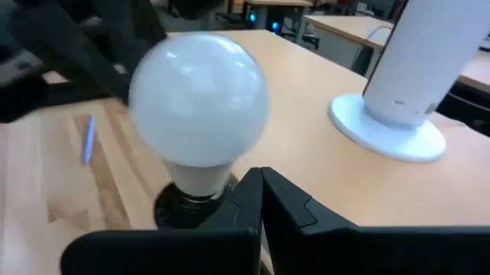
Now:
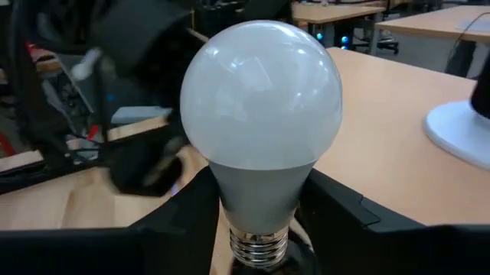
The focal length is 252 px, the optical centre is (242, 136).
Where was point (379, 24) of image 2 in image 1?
[306, 16]
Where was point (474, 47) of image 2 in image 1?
[372, 53]
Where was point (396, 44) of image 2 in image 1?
[317, 40]
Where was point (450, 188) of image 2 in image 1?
[341, 161]
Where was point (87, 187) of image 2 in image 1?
out of view
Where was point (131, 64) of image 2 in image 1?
moved
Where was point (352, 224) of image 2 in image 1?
on the gripper
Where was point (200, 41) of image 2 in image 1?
out of view
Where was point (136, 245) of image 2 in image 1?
on the gripper
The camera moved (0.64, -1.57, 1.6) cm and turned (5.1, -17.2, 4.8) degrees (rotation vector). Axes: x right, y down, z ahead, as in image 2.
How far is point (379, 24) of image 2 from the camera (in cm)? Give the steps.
Same point in image 1: (306, 16)
Lens distortion: small
With the camera's turn undone = (306, 16) rotated by (-5.1, 17.2, -4.8) degrees = (380, 21)
Parallax in y = 21 - 24 = -3 px, too small to triangulate
Estimated depth ≈ 141.5 cm
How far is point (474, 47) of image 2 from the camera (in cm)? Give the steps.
Same point in image 1: (372, 53)
Lens distortion: small
With the camera's turn undone = (372, 53) rotated by (-5.1, 17.2, -4.8) degrees = (474, 45)
Parallax in y = 45 - 47 = -2 px, too small to triangulate
Estimated depth ≈ 118.1 cm
